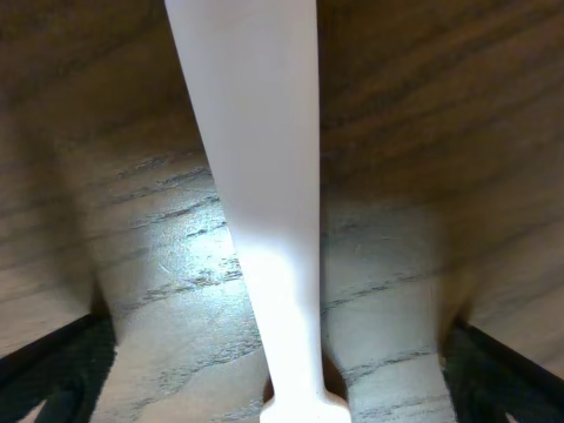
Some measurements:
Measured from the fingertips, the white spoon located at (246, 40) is 7 cm away.
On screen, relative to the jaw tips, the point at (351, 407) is lower.
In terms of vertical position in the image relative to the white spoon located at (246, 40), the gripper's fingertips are further down.
